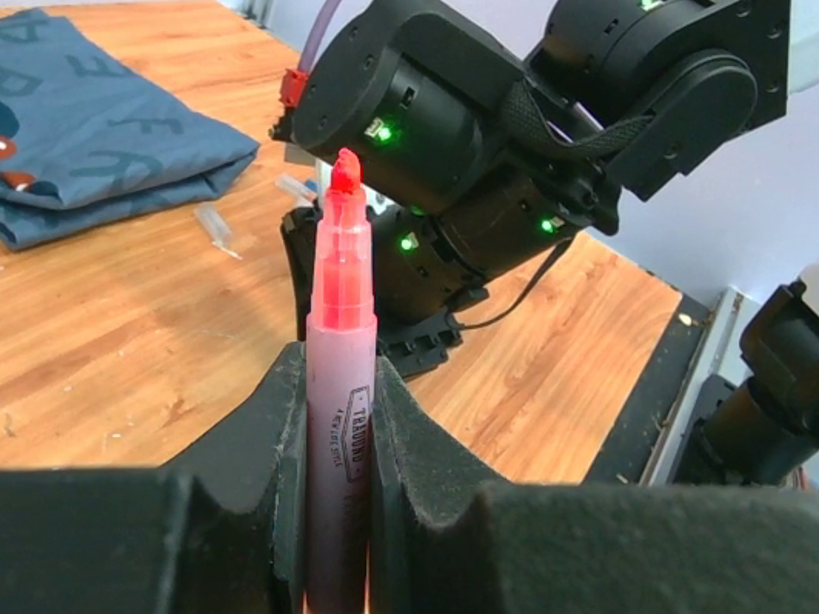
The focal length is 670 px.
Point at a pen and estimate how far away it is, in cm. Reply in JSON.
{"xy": [339, 322], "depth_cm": 9.9}
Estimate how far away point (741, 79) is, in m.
0.224
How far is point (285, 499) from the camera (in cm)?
7.8
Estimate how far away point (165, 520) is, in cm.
3.6
